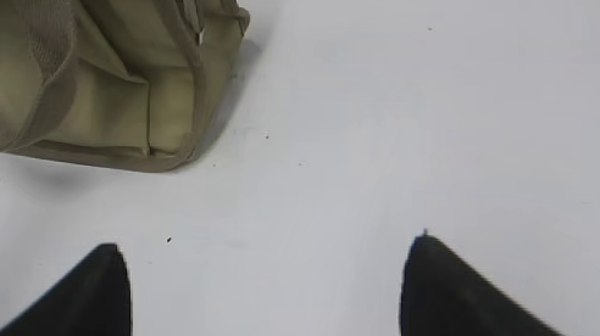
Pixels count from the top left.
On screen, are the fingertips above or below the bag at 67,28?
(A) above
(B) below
B
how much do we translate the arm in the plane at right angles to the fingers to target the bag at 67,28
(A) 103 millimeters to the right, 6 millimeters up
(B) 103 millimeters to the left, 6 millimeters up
B
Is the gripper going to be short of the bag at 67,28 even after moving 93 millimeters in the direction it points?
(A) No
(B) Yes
B
